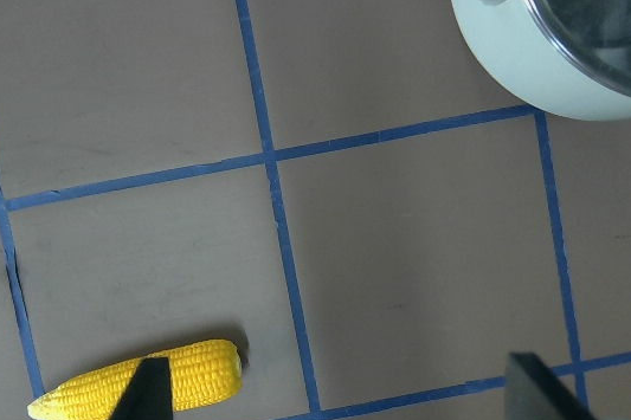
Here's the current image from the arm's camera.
Ignoring horizontal offset, is the corn near (192, 373) down or up from the pot near (548, 62) in the frame? Return JSON.
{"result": "down"}
To get to the pot near (548, 62), must the corn near (192, 373) move right or left in the picture? Return JSON.
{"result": "right"}
